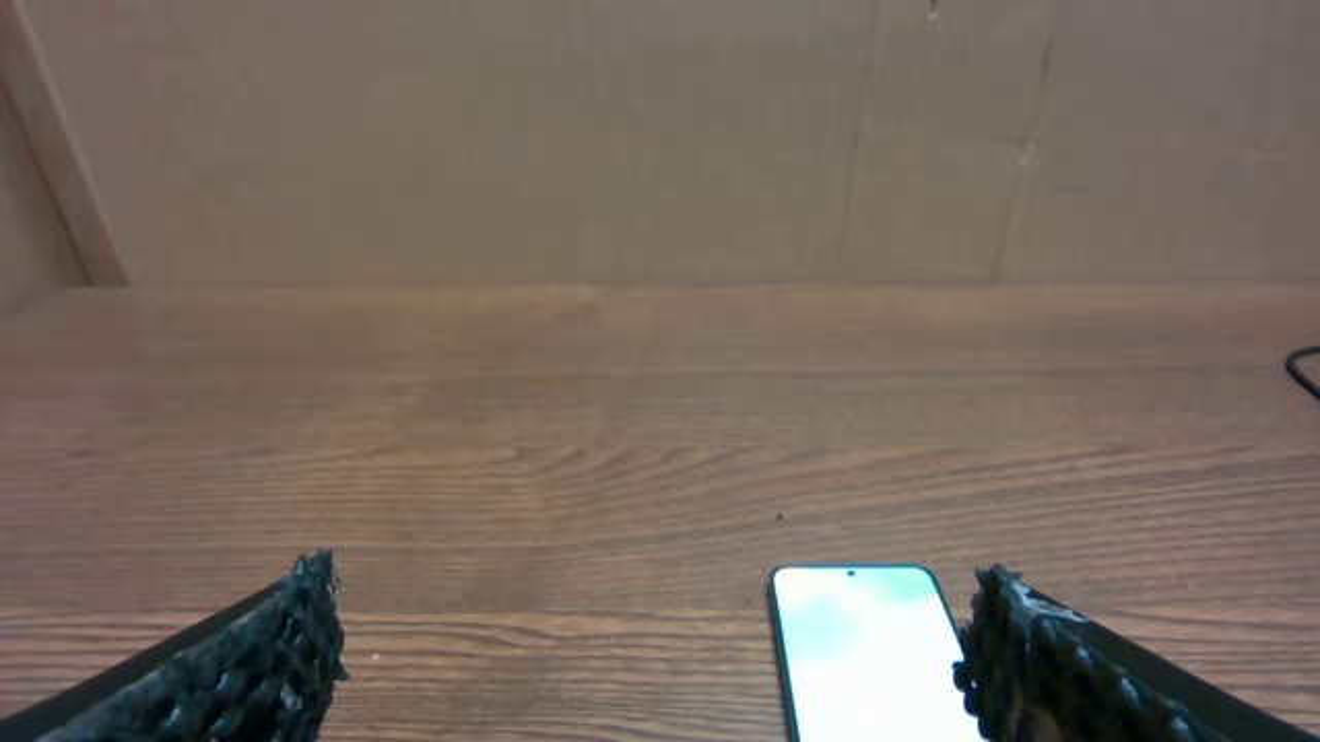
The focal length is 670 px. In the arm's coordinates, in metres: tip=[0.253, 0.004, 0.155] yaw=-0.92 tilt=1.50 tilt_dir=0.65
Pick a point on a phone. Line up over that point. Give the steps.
Phone: at (863, 621)
Spot straight below the gripper: below the picture
Offset right in the picture ~ 0.090 m
Offset up in the picture ~ 0.129 m
Picture right, in the arm's axes = (cos(yaw), sin(yaw)) = (cos(-0.92), sin(-0.92)) = (0.606, -0.796)
Picture up, in the arm's axes = (-sin(yaw), cos(yaw)) = (0.796, 0.606)
Move = offset right * picture right + offset up * picture up = 0.090 * (0.606, -0.796) + 0.129 * (0.796, 0.606) = (0.157, 0.007) m
New position = tip + move = (0.253, 0.004) + (0.157, 0.007) = (0.410, 0.011) m
Length of the move = sqrt(0.157**2 + 0.007**2) = 0.157 m
Lined up before moving (within 0.02 m)? 0.157 >= 0.02, so no
